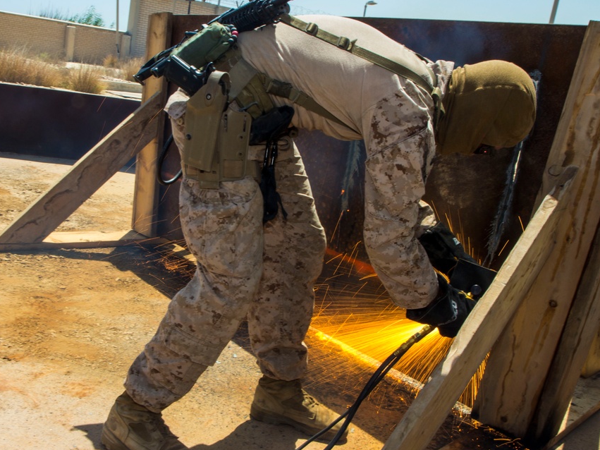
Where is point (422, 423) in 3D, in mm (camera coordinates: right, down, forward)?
(346, 560, 1705)

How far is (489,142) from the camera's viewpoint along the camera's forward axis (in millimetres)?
2188

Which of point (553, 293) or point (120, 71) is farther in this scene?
point (120, 71)

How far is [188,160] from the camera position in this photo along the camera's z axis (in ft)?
6.88

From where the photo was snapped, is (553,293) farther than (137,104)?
No

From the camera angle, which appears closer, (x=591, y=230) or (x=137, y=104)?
(x=591, y=230)

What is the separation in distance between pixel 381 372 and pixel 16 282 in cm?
229

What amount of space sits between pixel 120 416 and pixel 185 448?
0.26 metres

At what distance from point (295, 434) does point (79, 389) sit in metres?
0.95

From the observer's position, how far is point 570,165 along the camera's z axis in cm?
227

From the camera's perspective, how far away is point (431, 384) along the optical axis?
5.61ft

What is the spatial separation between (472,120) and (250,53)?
2.68 ft

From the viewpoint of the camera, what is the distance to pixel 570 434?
2.87 metres

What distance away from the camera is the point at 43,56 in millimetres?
20584

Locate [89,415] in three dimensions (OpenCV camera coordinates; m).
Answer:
(-0.85, 0.77, 2.40)

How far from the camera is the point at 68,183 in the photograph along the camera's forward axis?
4011mm

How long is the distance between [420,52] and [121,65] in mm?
25807

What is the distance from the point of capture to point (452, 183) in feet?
10.0

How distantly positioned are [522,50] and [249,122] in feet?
4.63

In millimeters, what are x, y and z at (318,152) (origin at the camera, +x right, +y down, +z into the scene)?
(112, -442, 3676)

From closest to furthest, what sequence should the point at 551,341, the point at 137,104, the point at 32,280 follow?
the point at 551,341
the point at 32,280
the point at 137,104

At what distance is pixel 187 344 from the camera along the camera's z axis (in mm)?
2088

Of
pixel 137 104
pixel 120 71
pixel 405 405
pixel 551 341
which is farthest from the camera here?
pixel 120 71
